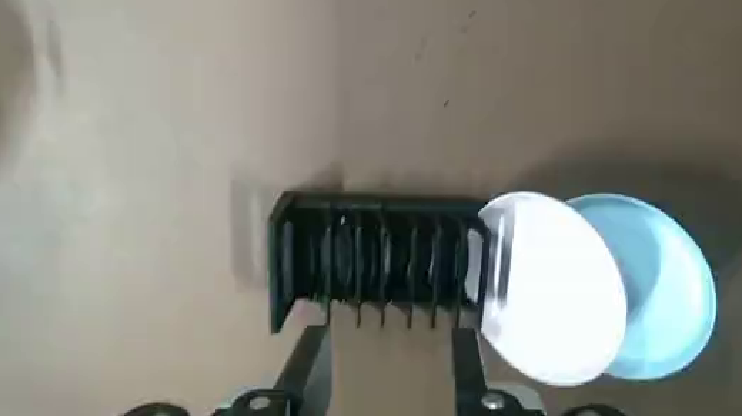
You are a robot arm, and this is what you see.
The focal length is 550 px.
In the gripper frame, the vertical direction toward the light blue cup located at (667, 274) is down.
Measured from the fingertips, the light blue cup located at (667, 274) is 44.0 cm away.
